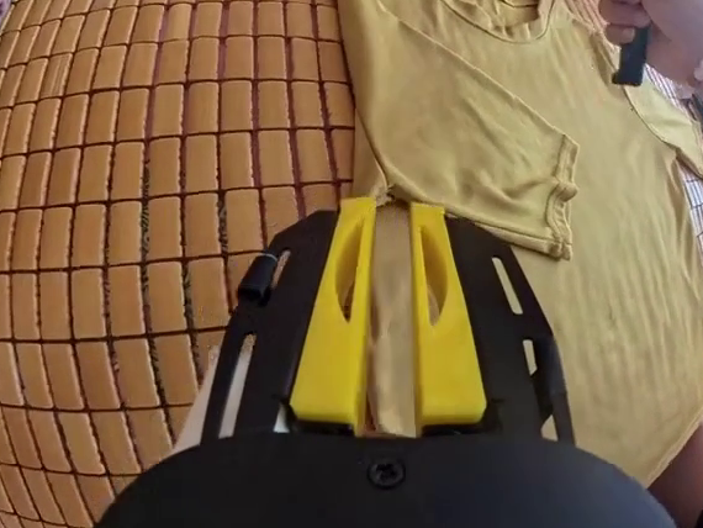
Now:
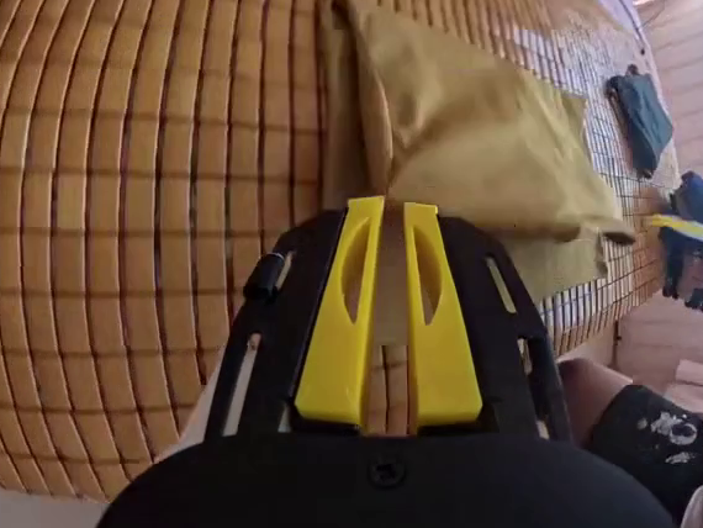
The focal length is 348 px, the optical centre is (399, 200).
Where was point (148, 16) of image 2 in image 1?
[112, 174]
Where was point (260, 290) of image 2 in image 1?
on the gripper
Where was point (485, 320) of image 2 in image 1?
on the gripper
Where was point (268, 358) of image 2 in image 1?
on the gripper
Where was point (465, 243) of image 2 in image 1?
on the gripper
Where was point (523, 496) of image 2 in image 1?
on the gripper
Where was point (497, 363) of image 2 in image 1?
on the gripper
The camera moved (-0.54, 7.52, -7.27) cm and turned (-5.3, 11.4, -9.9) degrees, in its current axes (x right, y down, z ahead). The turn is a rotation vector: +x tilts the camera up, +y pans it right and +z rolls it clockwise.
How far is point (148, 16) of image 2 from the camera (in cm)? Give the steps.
In image 1: (112, 174)
Lens distortion: too large to triangulate
Depth ≈ 19.6 cm
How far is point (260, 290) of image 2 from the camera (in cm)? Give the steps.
In image 1: it moves with the camera, so can't triangulate
Depth ≈ 8.2 cm
